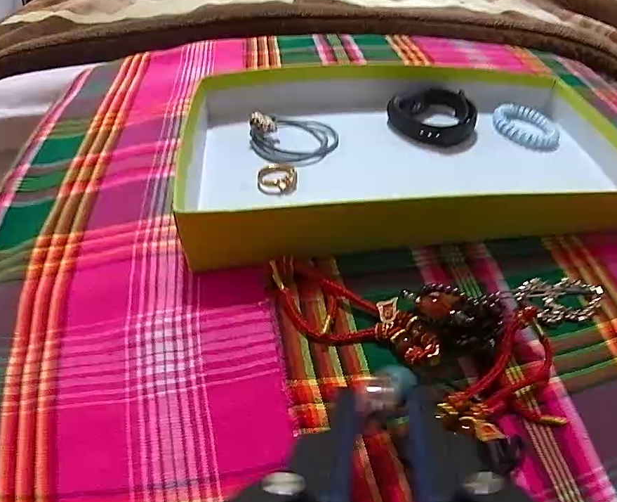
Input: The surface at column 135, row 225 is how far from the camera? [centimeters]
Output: 21.5 centimeters
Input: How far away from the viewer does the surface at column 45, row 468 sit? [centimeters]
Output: 12.6 centimeters
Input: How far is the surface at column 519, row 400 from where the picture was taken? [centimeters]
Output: 14.6 centimeters
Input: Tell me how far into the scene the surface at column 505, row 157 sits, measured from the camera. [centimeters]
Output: 25.8 centimeters
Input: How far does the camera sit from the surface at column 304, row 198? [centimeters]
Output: 22.4 centimeters
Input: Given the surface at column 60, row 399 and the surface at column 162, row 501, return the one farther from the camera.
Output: the surface at column 60, row 399
